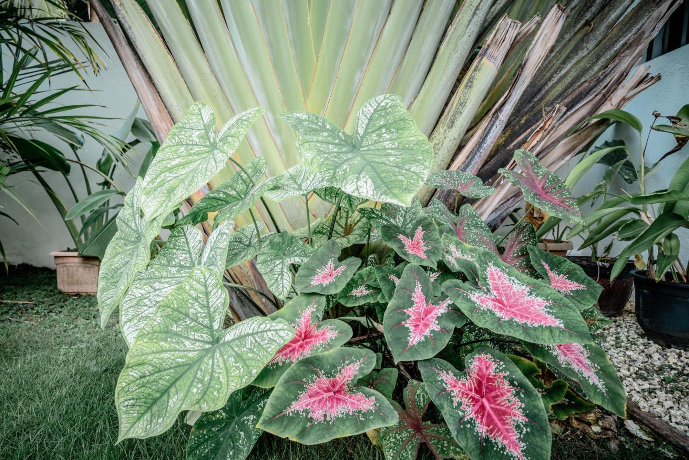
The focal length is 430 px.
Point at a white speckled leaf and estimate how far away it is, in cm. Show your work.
Position in the image: (191, 357)
Edges: (119, 419), (266, 317)
Apparent size = sqrt((266 - 119)^2 + (419 - 317)^2) = 179 px
Actual size: about 21.5 cm
Distance from the camera = focal length * actual size / apparent size = 430 * 21.5 / 179 = 51.6 cm
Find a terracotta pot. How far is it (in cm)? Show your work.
Position in the image: (76, 273)
Edges: (51, 252), (97, 289)
Apparent size = sqrt((97 - 51)^2 + (289 - 252)^2) = 59 px
Actual size: about 24.5 cm
Distance from the camera = focal length * actual size / apparent size = 430 * 24.5 / 59 = 178.6 cm
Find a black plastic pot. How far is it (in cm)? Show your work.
Position in the image: (609, 289)
Edges: (587, 257), (623, 308)
Apparent size = sqrt((623 - 587)^2 + (308 - 257)^2) = 62 px
Actual size: about 21.0 cm
Distance from the camera = focal length * actual size / apparent size = 430 * 21.0 / 62 = 145.6 cm
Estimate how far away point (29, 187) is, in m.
2.296
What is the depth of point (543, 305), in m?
0.531
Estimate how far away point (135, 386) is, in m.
0.490
